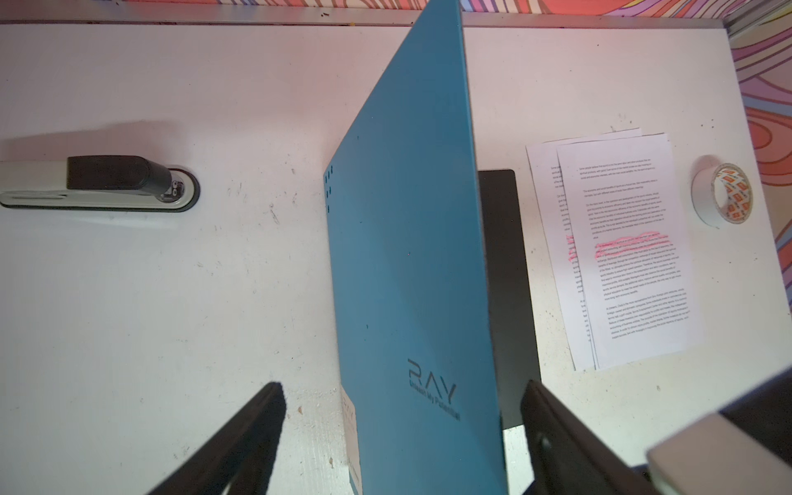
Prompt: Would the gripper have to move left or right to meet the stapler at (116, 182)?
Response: Left.

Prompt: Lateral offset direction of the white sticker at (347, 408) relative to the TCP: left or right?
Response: Left.

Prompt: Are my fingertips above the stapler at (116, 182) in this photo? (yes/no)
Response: No.

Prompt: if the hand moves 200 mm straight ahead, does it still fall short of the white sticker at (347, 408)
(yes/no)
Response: No.

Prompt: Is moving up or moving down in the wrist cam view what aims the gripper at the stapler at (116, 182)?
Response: Up.

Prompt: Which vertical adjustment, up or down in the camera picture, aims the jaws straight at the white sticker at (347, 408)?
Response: Down.

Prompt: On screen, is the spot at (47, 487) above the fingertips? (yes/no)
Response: No.

